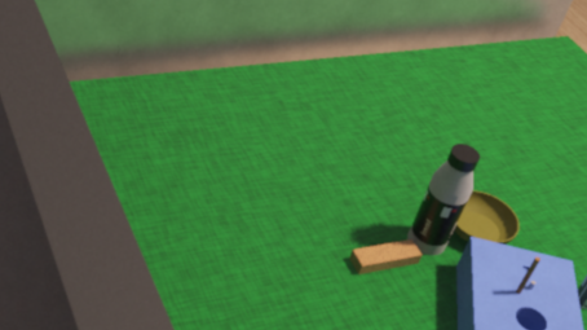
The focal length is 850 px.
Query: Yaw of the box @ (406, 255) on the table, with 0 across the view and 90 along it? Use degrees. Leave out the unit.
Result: 23
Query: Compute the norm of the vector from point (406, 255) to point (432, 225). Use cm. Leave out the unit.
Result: 4.2
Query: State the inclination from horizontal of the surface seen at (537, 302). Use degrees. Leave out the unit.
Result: 1
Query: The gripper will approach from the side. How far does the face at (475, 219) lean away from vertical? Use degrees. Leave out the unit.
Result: 89
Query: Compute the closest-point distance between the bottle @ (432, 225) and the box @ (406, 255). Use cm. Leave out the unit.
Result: 0.6
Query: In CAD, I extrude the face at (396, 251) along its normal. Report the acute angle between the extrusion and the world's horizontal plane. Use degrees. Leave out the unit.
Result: 89
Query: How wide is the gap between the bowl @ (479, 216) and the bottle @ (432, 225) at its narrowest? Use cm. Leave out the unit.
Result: 0.6
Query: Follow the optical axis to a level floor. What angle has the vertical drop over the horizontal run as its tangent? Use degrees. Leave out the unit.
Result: 39
